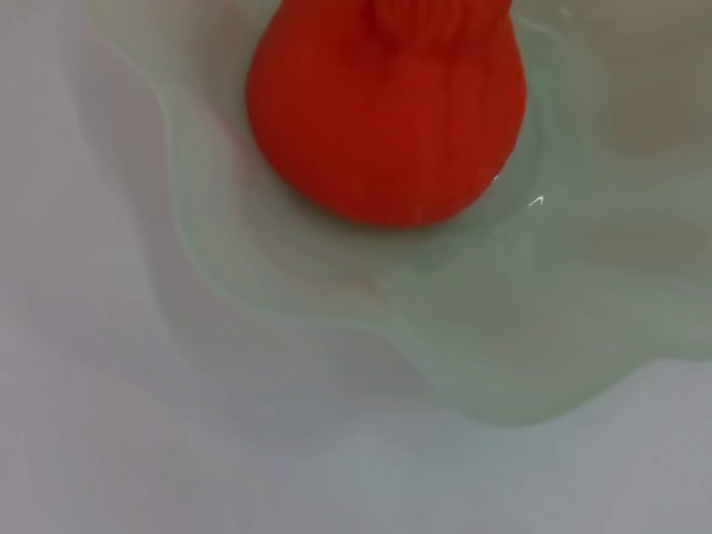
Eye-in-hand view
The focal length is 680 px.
Q: What's the straight distance from the spot at pixel 523,219 over to the spot at pixel 201,94? (Unit: cm) No need to be exact. Reply in plain English.
A: It's about 12 cm.
Q: The spot at pixel 467,352: less than 31 cm from camera?
A: Yes
Q: For the spot at pixel 265,216 and the spot at pixel 22,373, whose distance to the camera is larger? Reply in plain English.
A: My answer is the spot at pixel 265,216.
